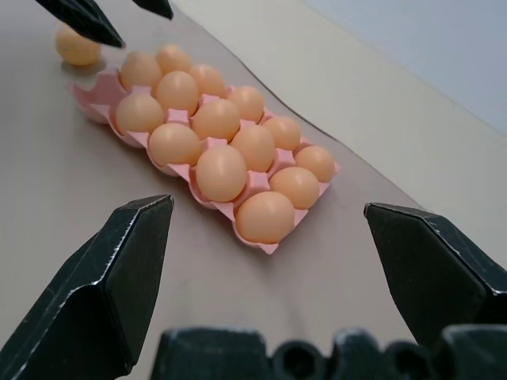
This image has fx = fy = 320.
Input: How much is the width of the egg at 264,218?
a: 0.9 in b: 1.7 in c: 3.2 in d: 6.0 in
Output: b
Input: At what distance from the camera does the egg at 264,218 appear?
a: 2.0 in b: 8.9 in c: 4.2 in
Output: b
